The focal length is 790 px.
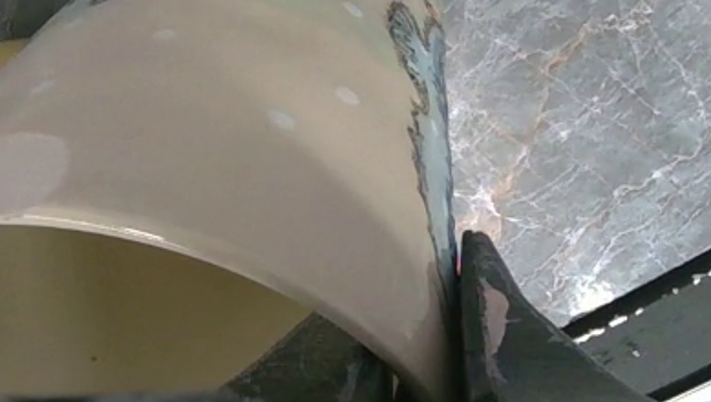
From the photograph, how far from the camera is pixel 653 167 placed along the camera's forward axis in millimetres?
252

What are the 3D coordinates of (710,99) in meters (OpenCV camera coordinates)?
(0.112, -0.032, 0.238)

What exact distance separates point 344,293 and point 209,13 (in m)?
0.051

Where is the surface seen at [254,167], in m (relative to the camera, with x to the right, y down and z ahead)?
(-0.012, -0.004, 0.096)

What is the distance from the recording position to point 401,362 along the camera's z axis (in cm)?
9.4

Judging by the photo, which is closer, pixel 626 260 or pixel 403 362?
pixel 403 362

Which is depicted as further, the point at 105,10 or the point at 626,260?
the point at 626,260

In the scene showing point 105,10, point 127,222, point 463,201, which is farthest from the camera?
point 463,201

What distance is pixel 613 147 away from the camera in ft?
0.820

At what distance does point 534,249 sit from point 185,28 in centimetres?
18.7

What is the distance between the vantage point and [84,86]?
0.102m

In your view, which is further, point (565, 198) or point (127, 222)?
point (565, 198)

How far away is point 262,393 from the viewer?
0.265ft

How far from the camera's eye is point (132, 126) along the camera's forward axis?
96 millimetres

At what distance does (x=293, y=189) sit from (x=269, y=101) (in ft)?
0.051

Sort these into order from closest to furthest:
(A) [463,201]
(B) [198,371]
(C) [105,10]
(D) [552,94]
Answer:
1. (C) [105,10]
2. (B) [198,371]
3. (D) [552,94]
4. (A) [463,201]

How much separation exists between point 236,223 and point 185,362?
85 mm

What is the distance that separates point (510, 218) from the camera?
0.268 metres

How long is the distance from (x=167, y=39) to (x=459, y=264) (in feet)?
0.184

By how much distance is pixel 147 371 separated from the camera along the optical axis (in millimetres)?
163

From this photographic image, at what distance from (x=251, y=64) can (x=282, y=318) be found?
7.7 cm

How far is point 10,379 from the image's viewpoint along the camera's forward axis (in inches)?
5.66

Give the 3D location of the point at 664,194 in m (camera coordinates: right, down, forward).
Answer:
(0.104, -0.002, 0.257)
